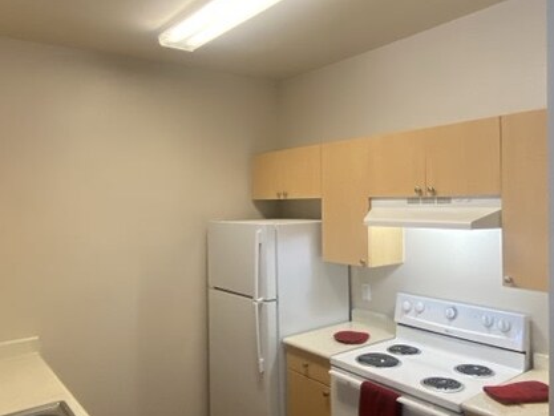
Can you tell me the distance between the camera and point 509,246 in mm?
2108

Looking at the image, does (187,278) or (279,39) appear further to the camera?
(187,278)

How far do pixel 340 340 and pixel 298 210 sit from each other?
4.06 feet

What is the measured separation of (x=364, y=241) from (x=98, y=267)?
5.56 ft

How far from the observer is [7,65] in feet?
9.12

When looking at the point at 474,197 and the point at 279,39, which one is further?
the point at 279,39

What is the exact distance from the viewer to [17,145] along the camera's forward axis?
2.81m

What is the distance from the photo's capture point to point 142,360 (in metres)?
3.26

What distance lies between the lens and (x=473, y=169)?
2.23 metres

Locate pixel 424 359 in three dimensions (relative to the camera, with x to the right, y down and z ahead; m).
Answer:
(0.80, 0.82, 2.60)

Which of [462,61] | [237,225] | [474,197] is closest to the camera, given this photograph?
[474,197]

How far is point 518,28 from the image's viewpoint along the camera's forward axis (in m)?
2.42

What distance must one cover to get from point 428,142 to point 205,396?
7.98 feet

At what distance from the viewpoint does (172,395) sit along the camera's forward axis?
339cm

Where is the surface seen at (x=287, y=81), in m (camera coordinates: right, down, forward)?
(0.09, -1.03, 3.92)

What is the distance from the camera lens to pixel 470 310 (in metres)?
2.61

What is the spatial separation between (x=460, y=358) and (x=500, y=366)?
0.22 m

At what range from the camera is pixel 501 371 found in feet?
7.82

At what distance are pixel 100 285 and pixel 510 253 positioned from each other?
7.86 feet

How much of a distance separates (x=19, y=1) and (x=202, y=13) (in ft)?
2.85

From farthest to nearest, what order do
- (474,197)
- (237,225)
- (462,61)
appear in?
1. (237,225)
2. (462,61)
3. (474,197)

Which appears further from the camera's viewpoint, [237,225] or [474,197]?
[237,225]

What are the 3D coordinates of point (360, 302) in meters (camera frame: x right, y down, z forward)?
(0.58, 0.65, 3.33)
